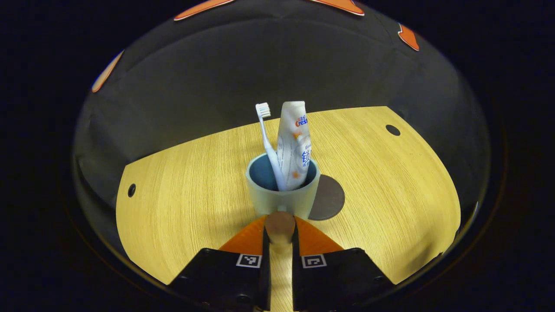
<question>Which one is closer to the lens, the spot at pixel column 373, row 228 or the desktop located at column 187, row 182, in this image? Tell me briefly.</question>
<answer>The spot at pixel column 373, row 228 is in front.</answer>
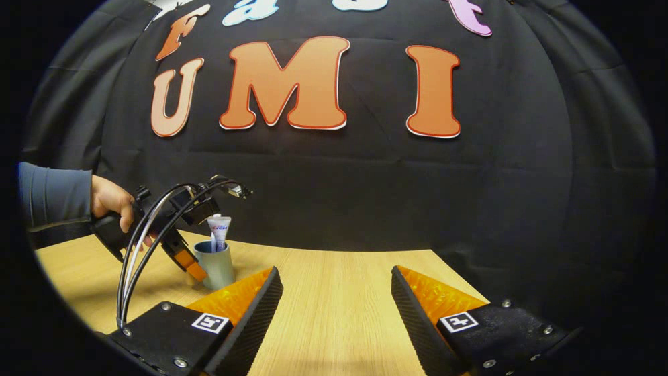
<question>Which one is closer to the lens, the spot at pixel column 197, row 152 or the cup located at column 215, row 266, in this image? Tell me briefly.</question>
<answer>The cup located at column 215, row 266 is in front.</answer>
